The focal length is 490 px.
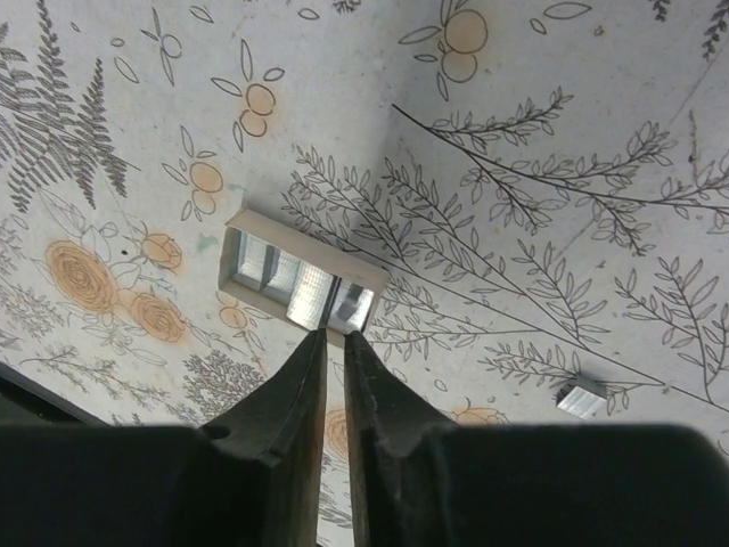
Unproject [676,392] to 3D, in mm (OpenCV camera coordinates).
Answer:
(95, 37, 155)

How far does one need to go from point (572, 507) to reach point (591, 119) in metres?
0.113

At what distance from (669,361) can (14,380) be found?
35.1 cm

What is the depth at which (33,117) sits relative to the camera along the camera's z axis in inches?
6.95

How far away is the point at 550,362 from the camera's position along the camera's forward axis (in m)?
0.163

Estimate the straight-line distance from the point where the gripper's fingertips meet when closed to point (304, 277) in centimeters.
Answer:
2.4

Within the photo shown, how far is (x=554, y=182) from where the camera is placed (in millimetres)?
133

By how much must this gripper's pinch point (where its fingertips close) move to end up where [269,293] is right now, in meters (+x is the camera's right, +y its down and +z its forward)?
(-0.024, -0.013, 0.024)

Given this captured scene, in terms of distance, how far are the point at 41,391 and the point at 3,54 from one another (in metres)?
0.214

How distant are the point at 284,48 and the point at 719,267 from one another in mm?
129

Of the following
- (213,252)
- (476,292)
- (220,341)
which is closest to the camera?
(476,292)

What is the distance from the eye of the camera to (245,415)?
0.267ft

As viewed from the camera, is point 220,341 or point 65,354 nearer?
point 220,341

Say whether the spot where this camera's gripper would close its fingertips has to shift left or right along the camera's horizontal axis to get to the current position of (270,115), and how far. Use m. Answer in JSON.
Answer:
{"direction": "left", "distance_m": 0.019}

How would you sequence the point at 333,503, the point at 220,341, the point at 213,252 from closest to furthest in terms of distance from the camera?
the point at 213,252
the point at 220,341
the point at 333,503

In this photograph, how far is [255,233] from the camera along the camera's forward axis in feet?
0.520

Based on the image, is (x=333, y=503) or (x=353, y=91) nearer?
(x=353, y=91)

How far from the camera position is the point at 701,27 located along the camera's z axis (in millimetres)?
106

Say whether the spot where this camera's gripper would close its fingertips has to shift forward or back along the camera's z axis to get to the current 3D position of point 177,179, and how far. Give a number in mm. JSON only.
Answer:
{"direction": "forward", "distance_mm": 22}

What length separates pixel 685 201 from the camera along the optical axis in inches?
4.93

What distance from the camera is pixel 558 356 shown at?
0.161m

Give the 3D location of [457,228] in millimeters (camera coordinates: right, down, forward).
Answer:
(27, -13, 148)

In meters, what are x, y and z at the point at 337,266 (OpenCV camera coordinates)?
(-0.009, -0.002, 0.159)

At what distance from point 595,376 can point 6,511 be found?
0.540 feet

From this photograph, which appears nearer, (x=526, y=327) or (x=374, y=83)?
(x=374, y=83)

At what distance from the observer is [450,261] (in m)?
0.155

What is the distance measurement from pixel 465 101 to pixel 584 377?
9.6cm
